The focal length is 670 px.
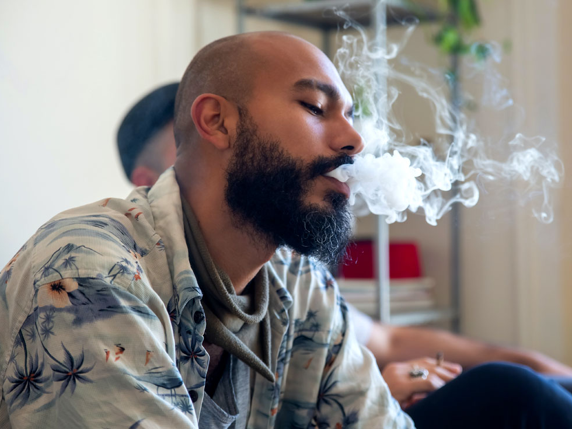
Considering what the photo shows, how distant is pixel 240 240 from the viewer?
3.25 ft

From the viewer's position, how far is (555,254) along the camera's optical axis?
7.32 ft

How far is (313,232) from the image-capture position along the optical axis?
980 millimetres

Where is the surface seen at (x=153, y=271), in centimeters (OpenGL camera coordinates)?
(-17, -7, -85)

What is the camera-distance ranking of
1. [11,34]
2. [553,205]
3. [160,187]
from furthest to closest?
[553,205]
[11,34]
[160,187]

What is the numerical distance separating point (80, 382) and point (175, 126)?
532 millimetres

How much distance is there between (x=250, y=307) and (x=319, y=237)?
16 cm

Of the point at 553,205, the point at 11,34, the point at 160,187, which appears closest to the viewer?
the point at 160,187

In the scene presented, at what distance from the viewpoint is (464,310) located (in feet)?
8.19

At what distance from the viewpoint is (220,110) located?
1017 mm

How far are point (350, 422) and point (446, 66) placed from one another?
1668 millimetres

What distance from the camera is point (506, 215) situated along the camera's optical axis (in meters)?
2.32

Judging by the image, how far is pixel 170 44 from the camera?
200 centimetres

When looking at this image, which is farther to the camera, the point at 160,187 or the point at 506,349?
the point at 506,349

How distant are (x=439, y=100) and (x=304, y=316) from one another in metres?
1.38

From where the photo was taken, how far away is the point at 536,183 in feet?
6.94

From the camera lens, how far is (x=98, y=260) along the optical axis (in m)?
0.74

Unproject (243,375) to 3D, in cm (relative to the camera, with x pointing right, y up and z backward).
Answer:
(-6, -24, -101)

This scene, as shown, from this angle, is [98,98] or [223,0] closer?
[98,98]

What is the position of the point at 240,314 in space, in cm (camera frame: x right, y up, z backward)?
(-6, -14, -94)

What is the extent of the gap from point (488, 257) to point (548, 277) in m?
0.24

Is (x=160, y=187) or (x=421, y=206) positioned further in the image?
(x=421, y=206)

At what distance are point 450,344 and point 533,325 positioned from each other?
25.0 inches
